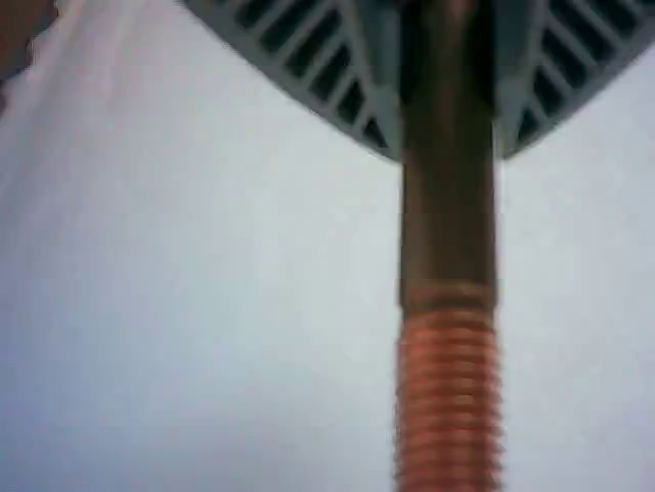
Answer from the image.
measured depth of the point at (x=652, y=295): 20.4 centimetres
